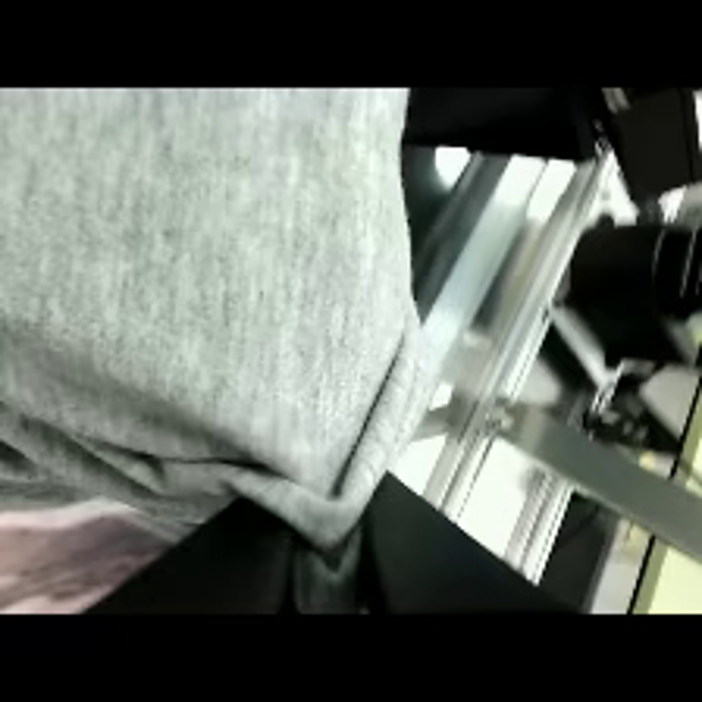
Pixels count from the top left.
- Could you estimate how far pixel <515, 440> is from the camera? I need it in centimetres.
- 55.6cm
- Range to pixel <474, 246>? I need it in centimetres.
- 57.8cm
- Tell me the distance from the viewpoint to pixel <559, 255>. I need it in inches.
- 25.7in
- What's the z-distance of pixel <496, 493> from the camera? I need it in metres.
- 0.580m
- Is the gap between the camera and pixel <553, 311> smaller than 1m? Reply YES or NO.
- YES
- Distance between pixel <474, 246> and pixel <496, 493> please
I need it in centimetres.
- 19.1cm
